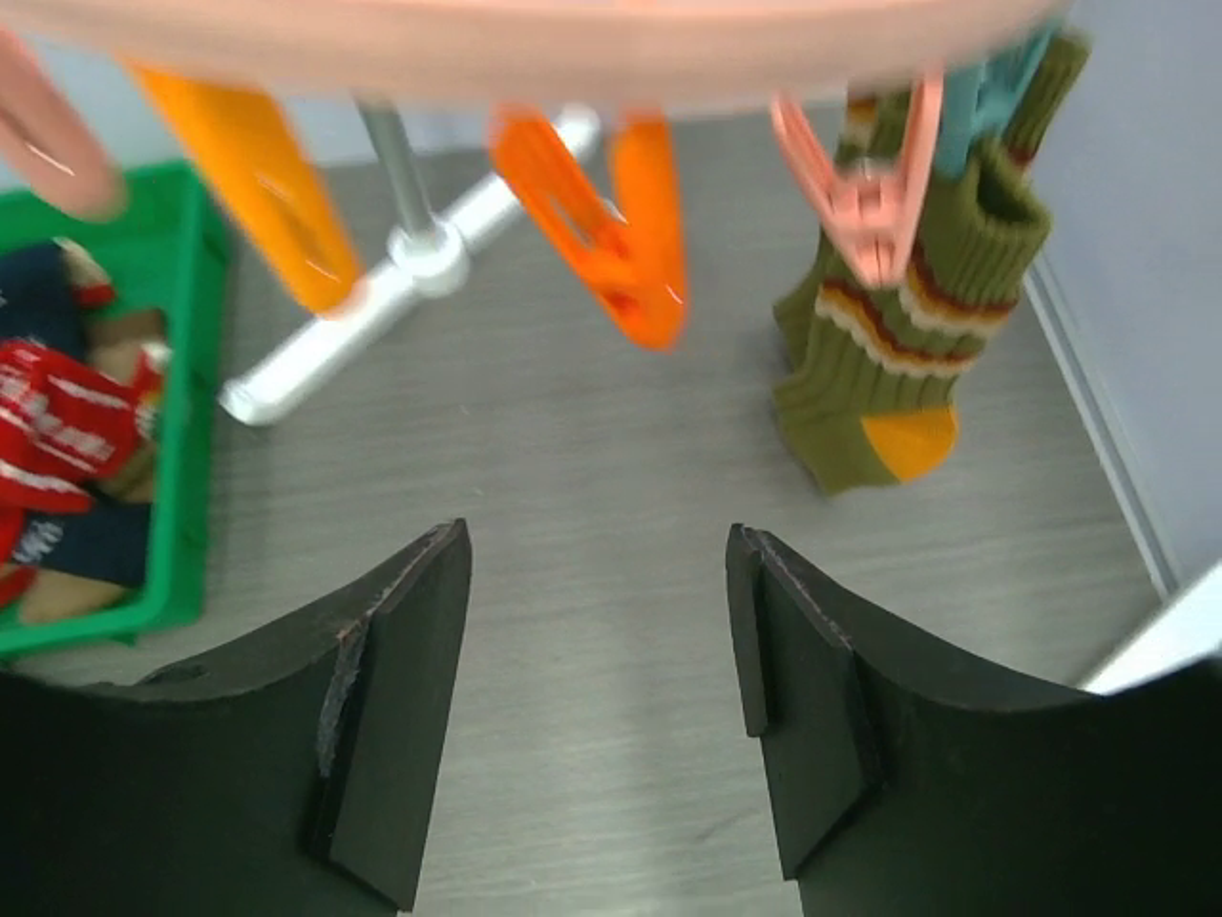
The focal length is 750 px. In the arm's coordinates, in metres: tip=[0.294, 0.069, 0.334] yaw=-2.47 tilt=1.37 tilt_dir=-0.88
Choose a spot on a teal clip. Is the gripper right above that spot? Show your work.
Teal clip: pixel (986, 90)
Spot straight below the gripper: (656, 749)
Gap right in the image ~ 0.114 m
Gap up in the image ~ 0.152 m
Image right, in the arm's axes = (cos(yaw), sin(yaw)) = (cos(-2.47), sin(-2.47)) = (-0.783, -0.622)
Image up, in the arm's axes = (-sin(yaw), cos(yaw)) = (0.622, -0.783)
Move = gap right * image right + gap up * image up = 0.114 * (-0.783, -0.622) + 0.152 * (0.622, -0.783) = (0.005, -0.190) m
Target = tip + move = (0.294, 0.069) + (0.005, -0.190) = (0.299, -0.121) m
Length of the move = sqrt(0.005**2 + (-0.190)**2) = 0.190 m
Lined up (within 0.02 m)? 0.190 >= 0.02, so no
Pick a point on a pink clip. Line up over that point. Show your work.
Pink clip: pixel (867, 209)
Spot straight below the gripper: (656, 749)
Gap right in the image ~ 0.072 m
Gap up in the image ~ 0.105 m
Image right, in the arm's axes = (cos(yaw), sin(yaw)) = (cos(-2.47), sin(-2.47)) = (-0.783, -0.622)
Image up, in the arm's axes = (-sin(yaw), cos(yaw)) = (0.622, -0.783)
Move = gap right * image right + gap up * image up = 0.072 * (-0.783, -0.622) + 0.105 * (0.622, -0.783) = (0.009, -0.127) m
Target = tip + move = (0.294, 0.069) + (0.009, -0.127) = (0.303, -0.058) m
Length of the move = sqrt(0.009**2 + (-0.127)**2) = 0.127 m
Lined up to begin with (within 0.02 m)? 0.127 >= 0.02, so no
